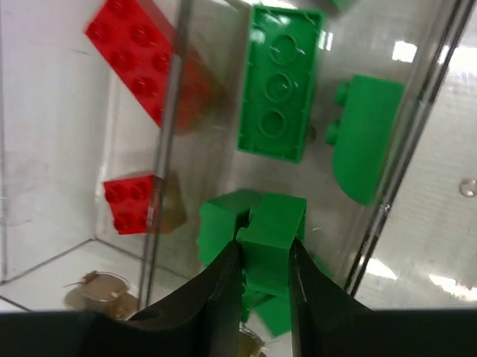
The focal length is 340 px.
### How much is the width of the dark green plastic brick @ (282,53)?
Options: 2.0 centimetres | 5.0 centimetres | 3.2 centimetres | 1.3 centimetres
3.2 centimetres

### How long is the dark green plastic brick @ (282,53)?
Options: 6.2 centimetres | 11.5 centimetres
6.2 centimetres

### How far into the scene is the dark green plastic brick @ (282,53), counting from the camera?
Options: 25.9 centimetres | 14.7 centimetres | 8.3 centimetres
14.7 centimetres

